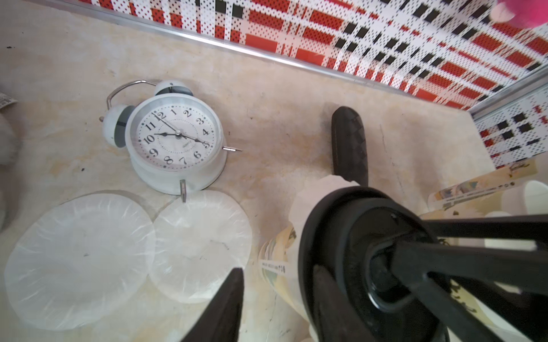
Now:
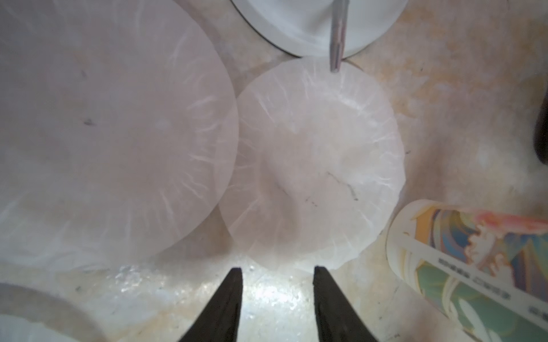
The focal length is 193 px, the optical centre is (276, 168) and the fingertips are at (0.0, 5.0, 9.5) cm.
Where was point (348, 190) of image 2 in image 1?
[223, 245]
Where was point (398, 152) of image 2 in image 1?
[243, 218]
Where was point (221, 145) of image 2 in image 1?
[148, 244]
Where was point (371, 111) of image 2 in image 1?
[223, 205]
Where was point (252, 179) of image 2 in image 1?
[167, 256]
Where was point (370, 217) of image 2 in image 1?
[237, 256]
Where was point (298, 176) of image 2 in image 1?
[193, 247]
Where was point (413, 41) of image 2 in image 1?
[242, 167]
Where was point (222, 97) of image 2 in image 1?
[146, 224]
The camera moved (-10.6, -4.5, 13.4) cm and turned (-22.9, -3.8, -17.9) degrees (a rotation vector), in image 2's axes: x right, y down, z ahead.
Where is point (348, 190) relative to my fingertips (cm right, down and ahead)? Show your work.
Same point in image 1: (223, 245)
Lens distortion: small
With the camera's turn undone = (223, 245) rotated by (22.9, 3.8, 17.9) degrees = (231, 148)
Disparity in x = 231 - 348 = -117 px
Pixels from centre = 231 - 276 = -45 px
Depth = (focal length * move right - pixels from centre * move ahead) / disparity = (193 * (-10.6) - (-45) * 13.4) / (-117) = (-2045.8 - (-603)) / (-117) = -1442.8 / (-117) = 12.3 cm
Right of the camera = (x - centre x) * depth / focal length = (348 - 276) * 12.3 / 193 = 4.6 cm
Down from the camera = (y - centre y) * depth / focal length = (190 - 168) * 12.3 / 193 = 1.4 cm
Offset = (right, down, depth) - fingertips = (4.6, 1.4, 12.3) - (0.0, 5.0, 9.5) = (4.6, -3.6, 2.8) cm
If I closed now, would that point be between the fingertips? no
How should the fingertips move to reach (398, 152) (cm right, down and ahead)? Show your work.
Same point in image 1: (243, 218)
Lens distortion: small
With the camera's turn undone = (243, 218) rotated by (22.9, 3.8, 17.9) degrees = (255, 130)
Disparity in x = 255 - 398 = -143 px
Pixels from centre = 255 - 276 = -21 px
Depth = (focal length * move right - pixels from centre * move ahead) / disparity = (193 * (-10.6) - (-21) * 13.4) / (-143) = (-2045.8 - (-281.4)) / (-143) = -1764.4 / (-143) = 12.3 cm
Right of the camera = (x - centre x) * depth / focal length = (398 - 276) * 12.3 / 193 = 7.8 cm
Down from the camera = (y - centre y) * depth / focal length = (152 - 168) * 12.3 / 193 = -1.0 cm
Offset = (right, down, depth) - fingertips = (7.8, -1.0, 12.3) - (0.0, 5.0, 9.5) = (7.8, -6.0, 2.8) cm
If I closed now, would that point be between the fingertips? no
